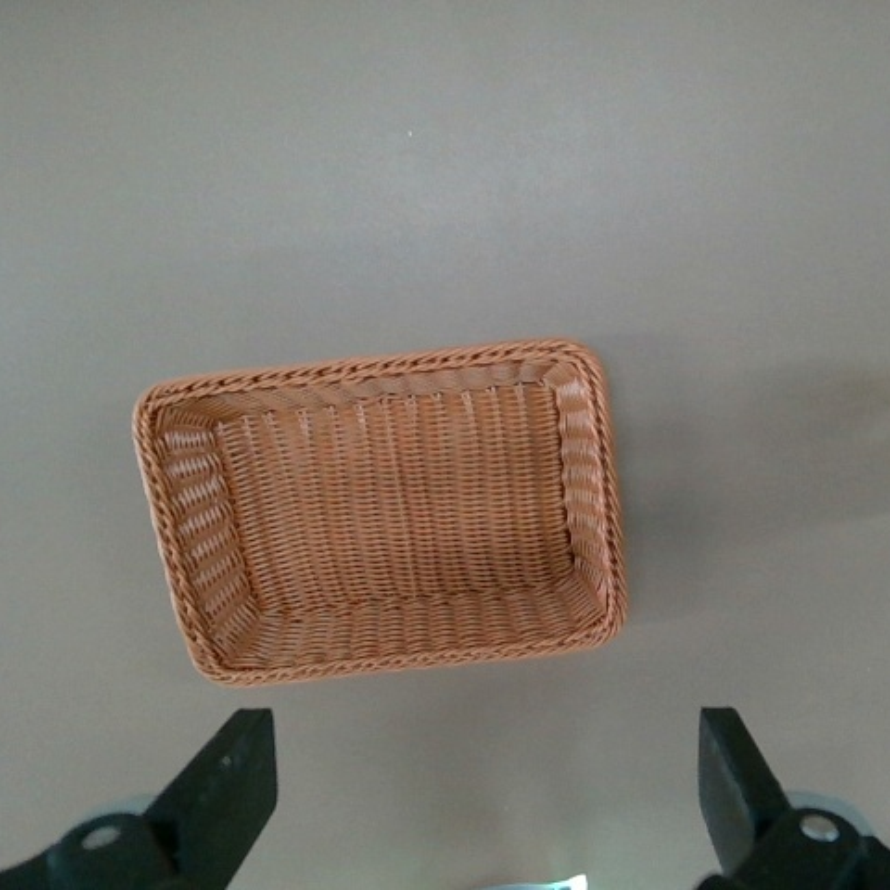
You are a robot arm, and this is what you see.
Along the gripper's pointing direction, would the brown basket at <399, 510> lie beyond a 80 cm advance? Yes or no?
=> No
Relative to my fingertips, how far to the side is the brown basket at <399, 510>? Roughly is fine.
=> 10 cm to the left
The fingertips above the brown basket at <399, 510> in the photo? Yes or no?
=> No
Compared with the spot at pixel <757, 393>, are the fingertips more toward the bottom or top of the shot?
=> Bottom
